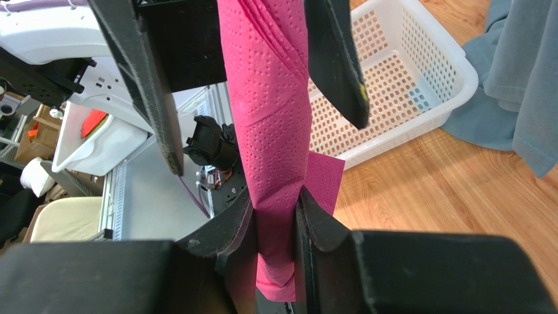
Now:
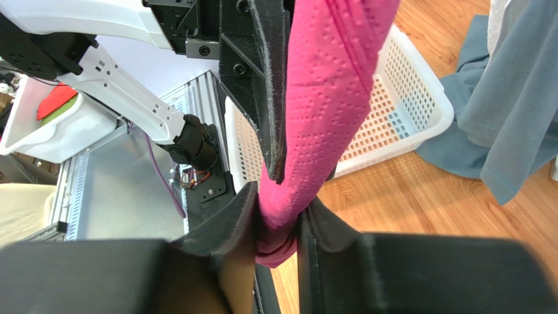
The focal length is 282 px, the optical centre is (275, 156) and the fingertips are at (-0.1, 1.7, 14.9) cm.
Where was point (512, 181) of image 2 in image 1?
[549, 148]
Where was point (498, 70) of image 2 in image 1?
[518, 18]
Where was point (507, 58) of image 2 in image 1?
[526, 2]
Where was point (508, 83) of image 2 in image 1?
[532, 31]
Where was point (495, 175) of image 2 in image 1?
[529, 143]
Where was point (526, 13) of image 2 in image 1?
out of view
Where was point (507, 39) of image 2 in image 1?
out of view
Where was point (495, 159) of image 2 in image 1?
[525, 124]
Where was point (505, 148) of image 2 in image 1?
[533, 109]
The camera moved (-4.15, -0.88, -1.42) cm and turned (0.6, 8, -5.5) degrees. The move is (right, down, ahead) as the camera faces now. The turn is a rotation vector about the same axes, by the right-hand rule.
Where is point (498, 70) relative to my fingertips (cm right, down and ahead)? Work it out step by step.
Same point in image 1: (518, 18)
Lens distortion: small
With the camera's turn undone = (518, 18) rotated by (-0.6, -8, 5.5) degrees = (466, 55)
Parallax in x = 466 − 498 = -32 px
Pixels from centre = 466 − 275 = 191 px
Depth = (focal length × move right − pixels from centre × move ahead) ÷ parallax = (282 × (-4.15) − 191 × (-1.42)) ÷ (-32) = (-1170.3 − (-271.22)) ÷ (-32) = -899.08 ÷ (-32) = 28.1 cm
Right of the camera ≈ 22.5 cm
Down from the camera ≈ -8.6 cm
From the fingertips = (right, down, depth) − fingertips = (22.5, -8.6, 28.1) − (-0.1, 1.7, 14.9) = (22.6, -10.3, 13.2) cm
If I closed now, would that point be between the fingertips? no
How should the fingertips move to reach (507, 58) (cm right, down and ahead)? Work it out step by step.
Same point in image 1: (526, 2)
Lens distortion: small
With the camera's turn undone = (526, 2) rotated by (-0.6, -8, 5.5) degrees = (473, 42)
Parallax in x = 473 − 507 = -34 px
Pixels from centre = 473 − 275 = 198 px
Depth = (focal length × move right − pixels from centre × move ahead) ÷ parallax = (282 × (-4.15) − 198 × (-1.42)) ÷ (-34) = (-1170.3 − (-281.16)) ÷ (-34) = -889.14 ÷ (-34) = 26.2 cm
Right of the camera ≈ 21.8 cm
Down from the camera ≈ -9.1 cm
From the fingertips = (right, down, depth) − fingertips = (21.8, -9.1, 26.2) − (-0.1, 1.7, 14.9) = (21.9, -10.8, 11.3) cm
If I closed now, would that point be between the fingertips? no
